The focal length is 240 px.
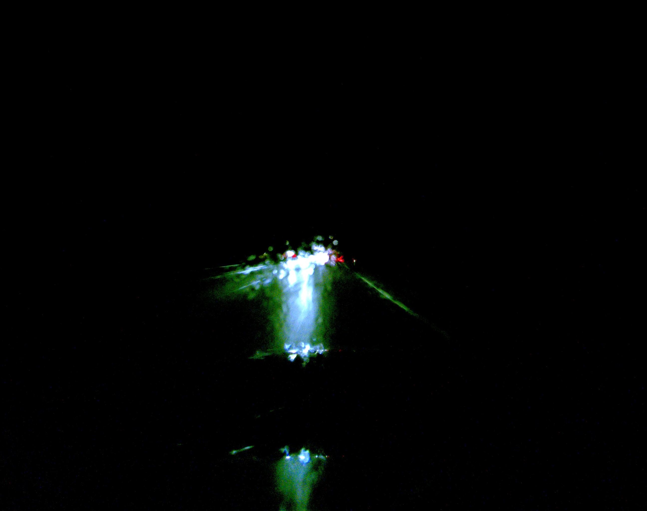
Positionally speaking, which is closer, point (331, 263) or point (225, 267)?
point (225, 267)

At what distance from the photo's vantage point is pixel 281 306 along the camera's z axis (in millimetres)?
6984

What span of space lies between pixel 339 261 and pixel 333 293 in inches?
779

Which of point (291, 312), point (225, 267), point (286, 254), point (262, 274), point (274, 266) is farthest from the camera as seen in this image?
point (286, 254)

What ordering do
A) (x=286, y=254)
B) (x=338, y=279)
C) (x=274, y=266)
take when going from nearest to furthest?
(x=338, y=279)
(x=274, y=266)
(x=286, y=254)

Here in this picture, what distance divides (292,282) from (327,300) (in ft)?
17.4

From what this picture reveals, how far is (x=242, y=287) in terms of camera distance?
1162 cm

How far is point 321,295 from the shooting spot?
8629 millimetres

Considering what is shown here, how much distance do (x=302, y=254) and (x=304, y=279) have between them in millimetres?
14755

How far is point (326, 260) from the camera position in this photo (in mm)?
28793

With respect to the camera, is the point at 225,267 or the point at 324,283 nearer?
the point at 324,283

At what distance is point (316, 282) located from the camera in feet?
40.5

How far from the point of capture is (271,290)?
10.1 m

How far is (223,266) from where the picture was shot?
17.3m

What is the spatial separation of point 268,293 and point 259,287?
285 cm

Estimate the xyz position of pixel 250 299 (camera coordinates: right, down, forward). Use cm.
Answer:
(-262, 150, 813)

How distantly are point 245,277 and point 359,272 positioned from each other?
25.7 ft

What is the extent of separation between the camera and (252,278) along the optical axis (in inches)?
697

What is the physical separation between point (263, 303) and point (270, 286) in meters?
4.28

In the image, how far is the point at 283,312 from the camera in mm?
6273

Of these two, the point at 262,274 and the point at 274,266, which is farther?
the point at 274,266

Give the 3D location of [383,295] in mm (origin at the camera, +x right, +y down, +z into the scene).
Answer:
(1966, 1474, 8651)

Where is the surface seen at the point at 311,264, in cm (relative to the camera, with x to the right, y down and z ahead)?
(-194, 126, 2863)
